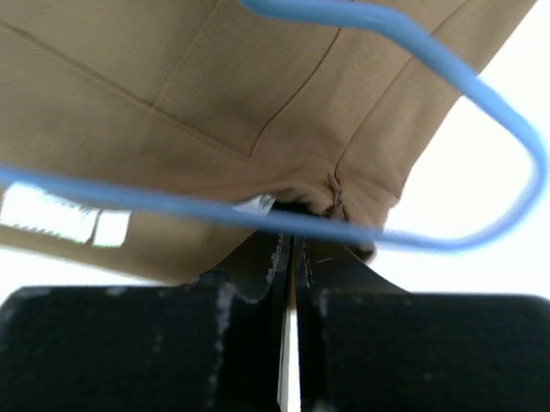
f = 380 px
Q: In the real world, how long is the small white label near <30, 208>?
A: roughly 0.039 meters
